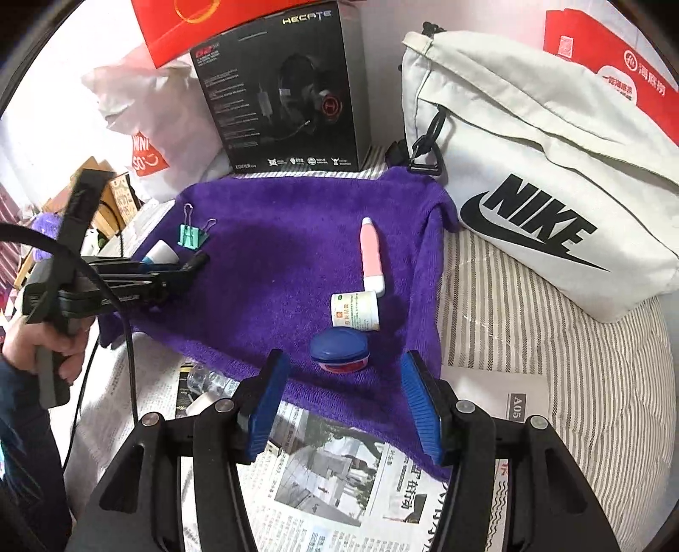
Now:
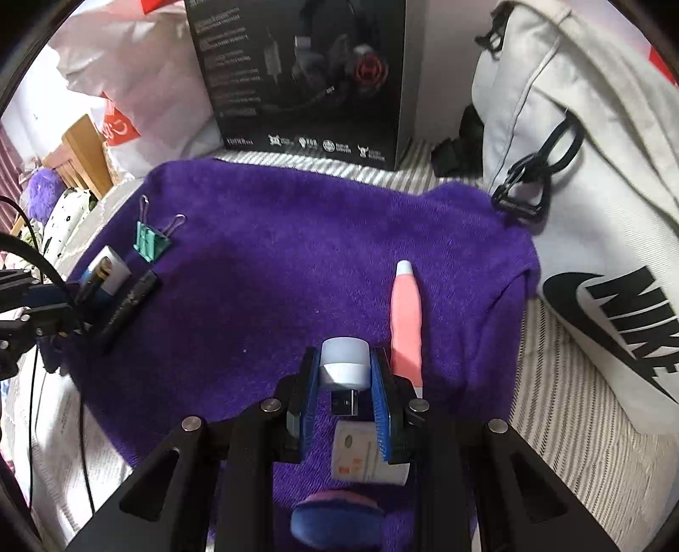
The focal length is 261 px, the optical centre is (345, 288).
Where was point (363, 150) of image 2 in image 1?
[335, 160]
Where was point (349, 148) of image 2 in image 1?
[326, 160]
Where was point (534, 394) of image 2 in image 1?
[473, 286]
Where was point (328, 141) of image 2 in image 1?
[310, 157]
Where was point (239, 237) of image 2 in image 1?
[259, 225]
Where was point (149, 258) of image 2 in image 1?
[193, 247]
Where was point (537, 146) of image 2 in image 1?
[425, 131]
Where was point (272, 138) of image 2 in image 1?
[270, 161]
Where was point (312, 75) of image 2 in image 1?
[293, 113]
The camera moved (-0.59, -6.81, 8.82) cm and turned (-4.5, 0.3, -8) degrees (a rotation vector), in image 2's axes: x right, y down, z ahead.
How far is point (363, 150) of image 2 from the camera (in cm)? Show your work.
Match in image 1: (335, 160)
Lens distortion: too large to triangulate
Estimated depth ≈ 21.6 cm
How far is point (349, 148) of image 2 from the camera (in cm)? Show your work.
Match in image 1: (326, 160)
Lens distortion: too large to triangulate
Estimated depth ≈ 22.0 cm
